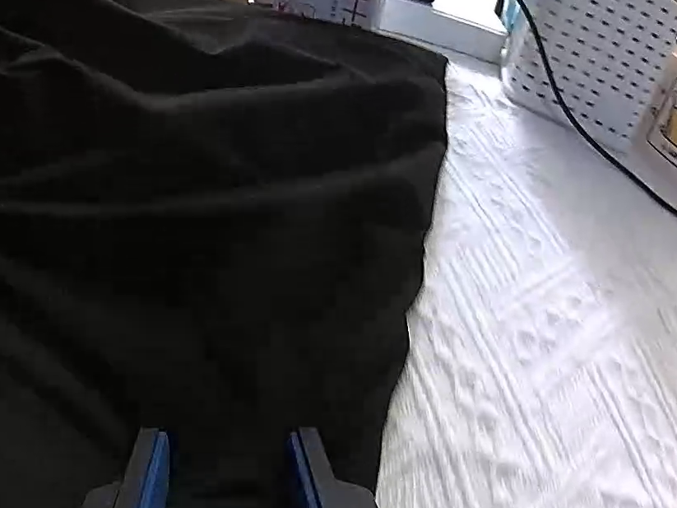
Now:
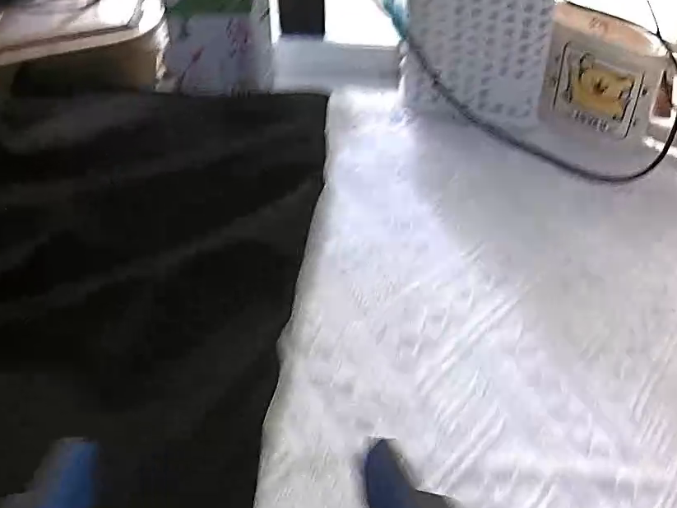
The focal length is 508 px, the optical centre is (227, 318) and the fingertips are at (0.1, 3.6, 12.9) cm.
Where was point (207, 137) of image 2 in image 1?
[339, 65]
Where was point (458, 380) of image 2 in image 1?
[573, 390]
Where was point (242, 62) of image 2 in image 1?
[358, 4]
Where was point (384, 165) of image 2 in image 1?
[494, 147]
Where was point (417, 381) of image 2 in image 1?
[537, 384]
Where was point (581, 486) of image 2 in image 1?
out of view
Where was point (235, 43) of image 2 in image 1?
out of view
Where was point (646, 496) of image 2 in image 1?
out of view
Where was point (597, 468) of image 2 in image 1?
out of view
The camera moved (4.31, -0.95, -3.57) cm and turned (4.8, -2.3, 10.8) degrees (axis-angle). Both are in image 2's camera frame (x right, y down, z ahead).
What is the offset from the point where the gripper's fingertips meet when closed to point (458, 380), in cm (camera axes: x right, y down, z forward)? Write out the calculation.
Match in image 1: (573, 390)
Lens distortion: too large to triangulate
Depth by eye ≈ 17.3 cm
Right of the camera ≈ 8.6 cm
Down from the camera ≈ 2.3 cm
From the fingertips = (right, down, depth) - fingertips = (8.6, 2.3, 17.3) - (0.1, 3.6, 12.9) = (8.5, -1.3, 4.4) cm
Between the fingers? no
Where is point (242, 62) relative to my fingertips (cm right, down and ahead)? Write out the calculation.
Match in image 1: (358, 4)
Lens distortion: too large to triangulate
Depth by eye ≈ 30.0 cm
Right of the camera ≈ 1.0 cm
Down from the camera ≈ -16.6 cm
From the fingertips = (right, down, depth) - fingertips = (1.0, -16.6, 30.0) - (0.1, 3.6, 12.9) = (0.9, -20.2, 17.1) cm
Between the fingers? no
